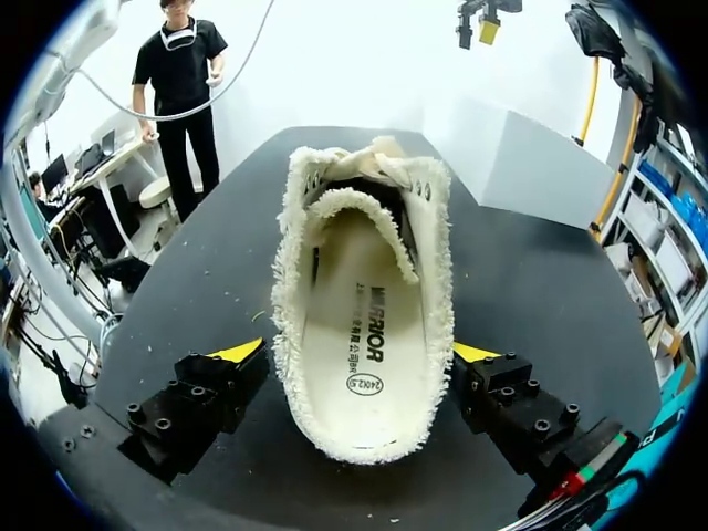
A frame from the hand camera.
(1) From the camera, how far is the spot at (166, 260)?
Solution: The depth is 18.4 centimetres.
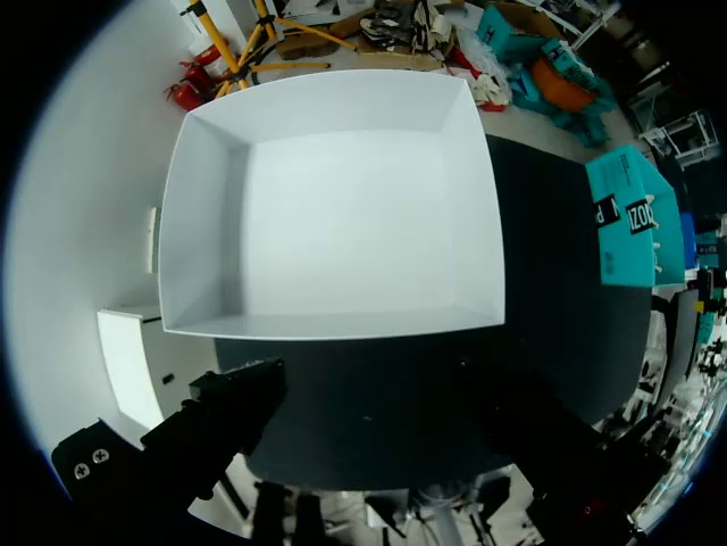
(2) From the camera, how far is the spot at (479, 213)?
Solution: The depth is 24.5 centimetres.
